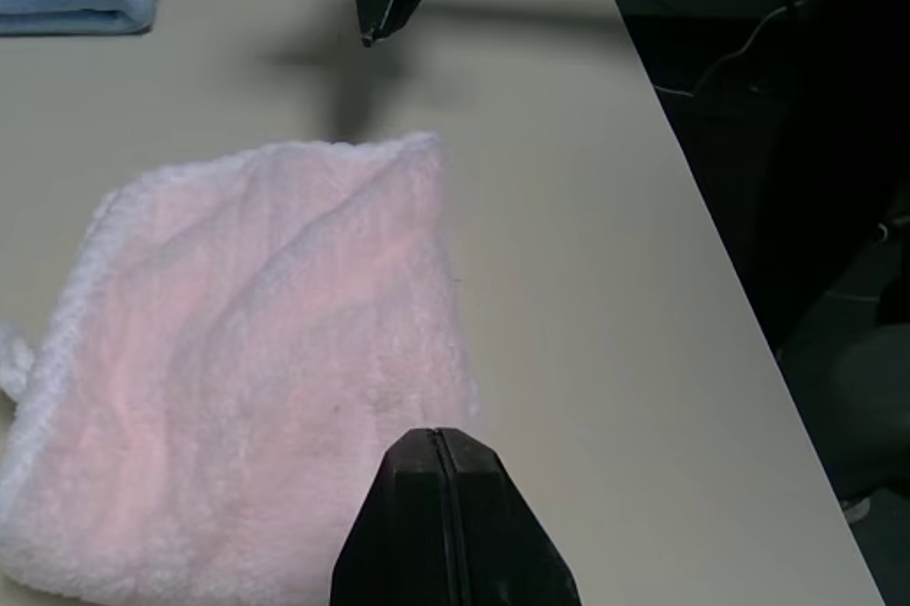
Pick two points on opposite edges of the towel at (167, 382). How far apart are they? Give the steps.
Actual span ≈ 14.4 cm
Edge pixels: (1, 387), (469, 373)
Apparent span = √((469 − 1)² + (387 − 373)²) = 468 px
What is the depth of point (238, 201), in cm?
24.1
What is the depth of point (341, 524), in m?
0.180
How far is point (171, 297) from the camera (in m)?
0.212
